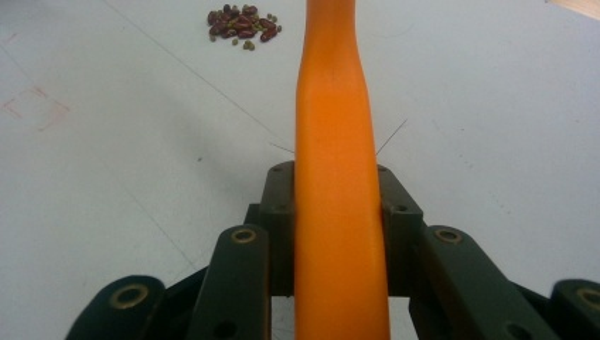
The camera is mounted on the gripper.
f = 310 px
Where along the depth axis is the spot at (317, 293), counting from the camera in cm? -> 7.3 cm.
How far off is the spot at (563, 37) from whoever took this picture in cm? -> 27.2 cm.
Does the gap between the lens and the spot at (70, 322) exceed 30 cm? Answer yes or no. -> No.
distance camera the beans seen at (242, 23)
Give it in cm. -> 26.5 cm.
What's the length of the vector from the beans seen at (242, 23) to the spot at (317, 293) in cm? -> 25.3 cm.
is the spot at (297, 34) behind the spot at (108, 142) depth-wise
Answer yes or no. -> Yes.
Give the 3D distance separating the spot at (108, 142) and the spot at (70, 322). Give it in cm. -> 10.9 cm.
